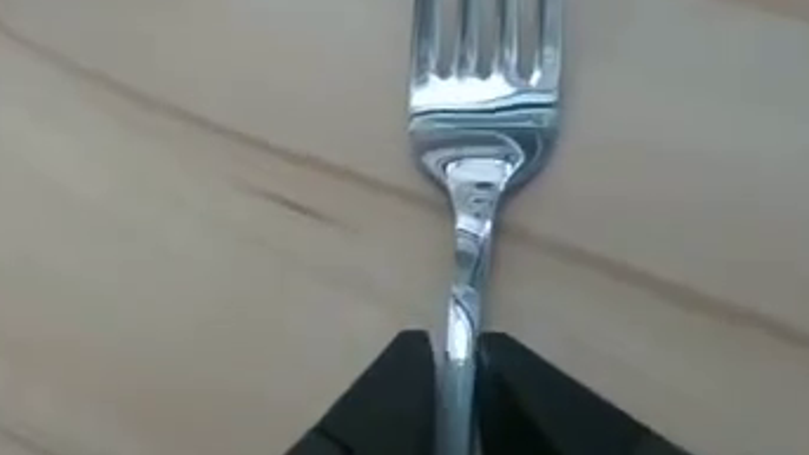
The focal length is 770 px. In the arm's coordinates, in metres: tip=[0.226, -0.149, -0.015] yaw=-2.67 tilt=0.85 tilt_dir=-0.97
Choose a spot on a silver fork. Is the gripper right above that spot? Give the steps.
Silver fork: at (484, 90)
Spot straight below the gripper: (459, 367)
Gap right in the picture: about 0.006 m
Gap up in the picture: about 0.047 m
Picture right, in the arm's axes = (cos(yaw), sin(yaw)) = (cos(-2.67), sin(-2.67)) = (-0.891, -0.454)
Picture up, in the arm's axes = (-sin(yaw), cos(yaw)) = (0.454, -0.891)
Move = gap right * picture right + gap up * picture up = 0.006 * (-0.891, -0.454) + 0.047 * (0.454, -0.891) = (0.016, -0.045) m
Target = tip + move = (0.226, -0.149) + (0.016, -0.045) = (0.242, -0.194) m
Length of the move = sqrt(0.016^2 + (-0.045)^2) = 0.048 m
Lined up (within 0.02 m)? 0.048 >= 0.02, so no
